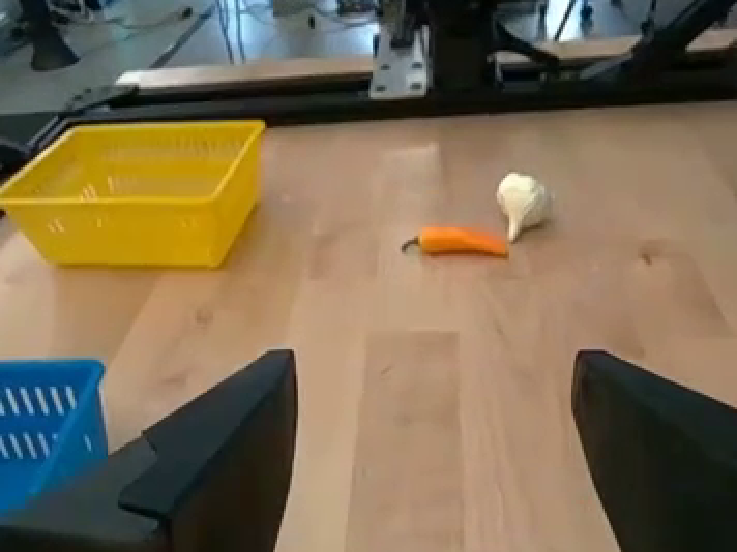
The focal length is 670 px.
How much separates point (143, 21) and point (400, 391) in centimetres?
406.8

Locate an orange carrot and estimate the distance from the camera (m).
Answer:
[454, 244], 0.415 m

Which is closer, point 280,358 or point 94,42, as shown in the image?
point 280,358

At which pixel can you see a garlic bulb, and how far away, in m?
(522, 201), 0.418 m

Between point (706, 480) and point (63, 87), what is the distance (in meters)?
3.612

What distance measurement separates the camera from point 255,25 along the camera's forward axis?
3.557 meters

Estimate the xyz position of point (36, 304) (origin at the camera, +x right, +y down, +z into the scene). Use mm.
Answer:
(-208, 18, 422)

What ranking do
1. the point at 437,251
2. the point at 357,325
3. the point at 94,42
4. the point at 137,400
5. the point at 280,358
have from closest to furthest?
the point at 280,358 → the point at 137,400 → the point at 357,325 → the point at 437,251 → the point at 94,42

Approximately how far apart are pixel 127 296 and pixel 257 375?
0.353 m

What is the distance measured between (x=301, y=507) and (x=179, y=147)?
0.304m

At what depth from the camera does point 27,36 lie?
12.443ft

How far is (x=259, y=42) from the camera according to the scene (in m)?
3.319

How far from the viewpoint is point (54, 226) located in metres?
0.424

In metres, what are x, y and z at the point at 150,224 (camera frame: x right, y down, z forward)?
(-0.133, -0.031, 0.411)

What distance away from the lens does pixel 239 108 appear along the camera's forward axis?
2.014ft

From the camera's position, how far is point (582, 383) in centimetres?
10.4

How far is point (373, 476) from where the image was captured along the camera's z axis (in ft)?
0.958

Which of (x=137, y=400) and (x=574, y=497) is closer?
(x=574, y=497)

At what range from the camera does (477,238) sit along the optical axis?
414 mm
